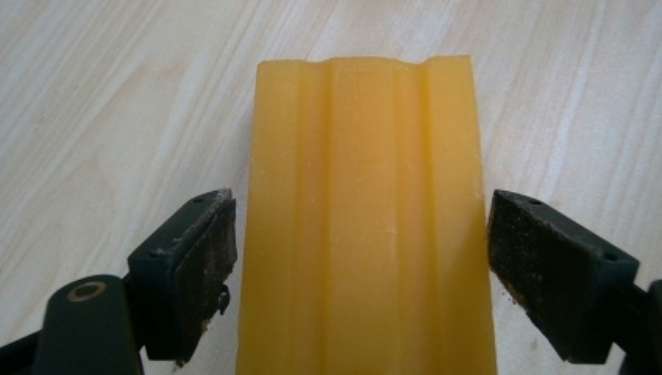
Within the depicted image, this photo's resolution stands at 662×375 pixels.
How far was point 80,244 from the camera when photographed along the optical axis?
135 mm

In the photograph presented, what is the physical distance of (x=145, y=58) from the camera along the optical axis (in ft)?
0.497

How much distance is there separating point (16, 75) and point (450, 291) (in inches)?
8.04

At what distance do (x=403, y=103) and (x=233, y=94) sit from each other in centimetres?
7.6

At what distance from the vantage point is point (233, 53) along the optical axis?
0.149 m

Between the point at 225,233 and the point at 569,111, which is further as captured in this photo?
the point at 569,111

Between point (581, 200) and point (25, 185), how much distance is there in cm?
22.3

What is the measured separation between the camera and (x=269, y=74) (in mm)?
111

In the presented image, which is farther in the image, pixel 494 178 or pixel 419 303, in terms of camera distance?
pixel 494 178

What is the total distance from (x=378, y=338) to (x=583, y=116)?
0.117 meters

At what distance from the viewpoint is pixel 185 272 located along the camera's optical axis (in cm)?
6.7

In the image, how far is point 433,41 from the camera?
14.4 centimetres

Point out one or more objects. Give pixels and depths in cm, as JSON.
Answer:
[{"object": "block", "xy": [367, 217], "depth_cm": 9.9}]

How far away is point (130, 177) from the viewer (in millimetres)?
140

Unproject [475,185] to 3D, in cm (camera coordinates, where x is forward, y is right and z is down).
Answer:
(9.9, 4.3, 0.0)

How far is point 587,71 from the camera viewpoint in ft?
0.443

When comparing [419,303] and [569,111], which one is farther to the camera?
[569,111]

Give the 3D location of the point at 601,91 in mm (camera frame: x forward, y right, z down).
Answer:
(133, 108, -38)
